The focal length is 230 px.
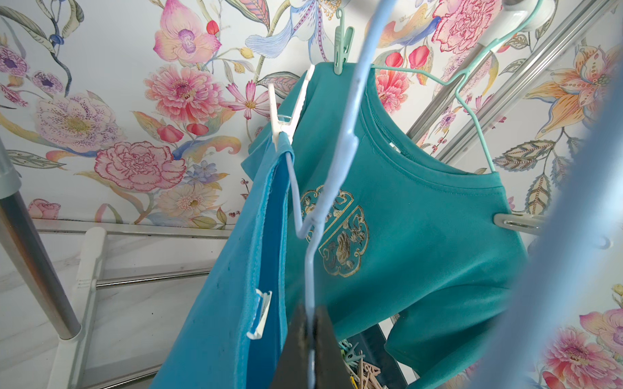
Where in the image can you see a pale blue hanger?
(347,147)

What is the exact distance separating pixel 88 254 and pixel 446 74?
2.710 ft

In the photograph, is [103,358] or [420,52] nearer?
[103,358]

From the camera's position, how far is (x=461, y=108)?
60.0cm

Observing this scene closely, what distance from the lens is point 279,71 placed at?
420 millimetres

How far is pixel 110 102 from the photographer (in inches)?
15.12

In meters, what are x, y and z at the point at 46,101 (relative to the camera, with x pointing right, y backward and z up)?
(-0.420, -0.360, 0.138)

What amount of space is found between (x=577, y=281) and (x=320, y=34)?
436 millimetres

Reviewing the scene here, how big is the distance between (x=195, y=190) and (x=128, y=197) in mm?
137

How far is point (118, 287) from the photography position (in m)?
0.457

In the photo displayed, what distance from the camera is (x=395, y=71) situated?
1.588 ft

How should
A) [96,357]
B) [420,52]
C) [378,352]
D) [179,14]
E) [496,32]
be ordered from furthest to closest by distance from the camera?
[378,352] → [420,52] → [96,357] → [179,14] → [496,32]

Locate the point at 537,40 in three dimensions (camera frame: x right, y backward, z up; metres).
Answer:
(0.518, -0.512, 0.332)

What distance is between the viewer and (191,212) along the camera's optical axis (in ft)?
1.981

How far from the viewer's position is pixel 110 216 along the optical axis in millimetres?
537

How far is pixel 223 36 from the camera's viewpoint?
361 mm

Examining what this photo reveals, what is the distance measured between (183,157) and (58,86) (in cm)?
20.0

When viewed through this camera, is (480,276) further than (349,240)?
No
